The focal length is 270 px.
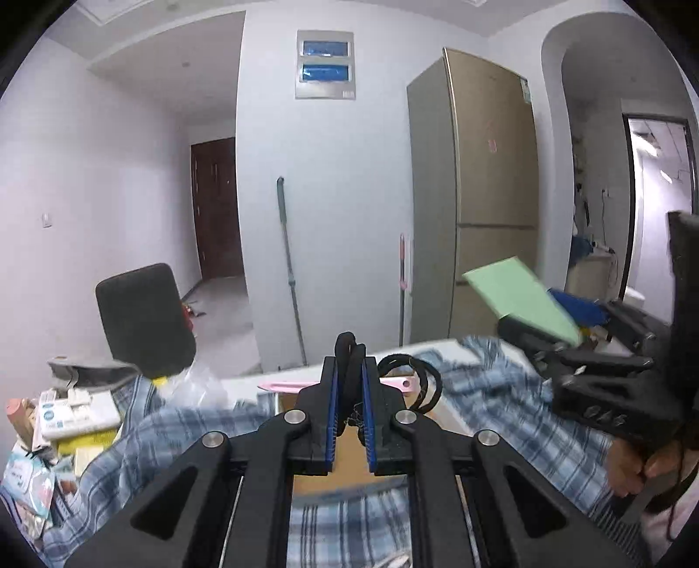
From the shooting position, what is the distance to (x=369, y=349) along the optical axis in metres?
1.67

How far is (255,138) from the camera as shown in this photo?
1155 millimetres

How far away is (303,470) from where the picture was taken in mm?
68

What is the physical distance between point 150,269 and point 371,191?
113.0 cm

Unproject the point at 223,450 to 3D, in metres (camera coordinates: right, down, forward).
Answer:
(-0.037, 0.045, 0.062)

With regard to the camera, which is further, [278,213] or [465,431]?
[278,213]

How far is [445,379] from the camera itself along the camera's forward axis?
442 millimetres

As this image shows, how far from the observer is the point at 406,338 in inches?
67.25

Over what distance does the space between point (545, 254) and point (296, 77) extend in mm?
1712

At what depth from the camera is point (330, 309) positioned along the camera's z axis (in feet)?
5.02

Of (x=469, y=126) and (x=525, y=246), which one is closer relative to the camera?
(x=469, y=126)

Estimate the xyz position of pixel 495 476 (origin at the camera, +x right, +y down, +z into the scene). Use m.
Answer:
(0.039, 0.049, 0.052)

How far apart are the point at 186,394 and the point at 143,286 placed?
26.51 inches

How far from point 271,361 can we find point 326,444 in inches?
63.17

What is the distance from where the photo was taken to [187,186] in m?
3.13

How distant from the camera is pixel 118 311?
702 millimetres

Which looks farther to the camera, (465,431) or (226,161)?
(226,161)

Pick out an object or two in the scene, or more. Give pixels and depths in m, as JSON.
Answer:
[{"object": "plaid cloth", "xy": [536, 444], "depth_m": 0.277}]
